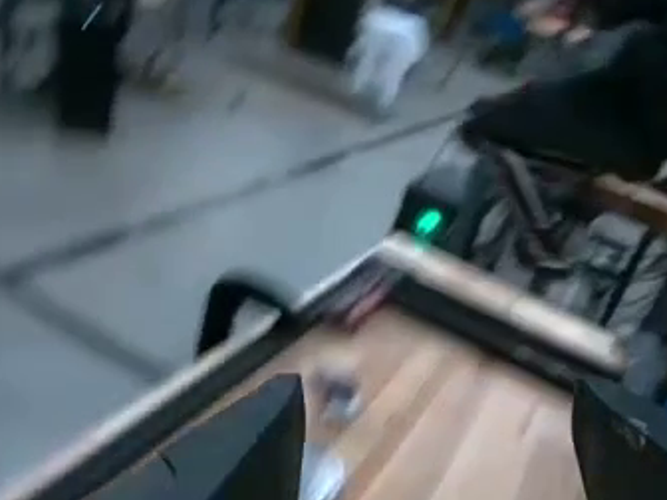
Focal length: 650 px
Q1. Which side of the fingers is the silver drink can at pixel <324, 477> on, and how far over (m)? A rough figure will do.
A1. Left 0.04 metres

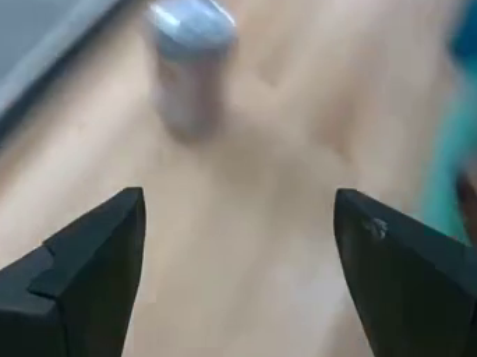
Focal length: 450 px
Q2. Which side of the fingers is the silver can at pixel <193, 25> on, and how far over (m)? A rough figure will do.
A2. Left 0.02 metres

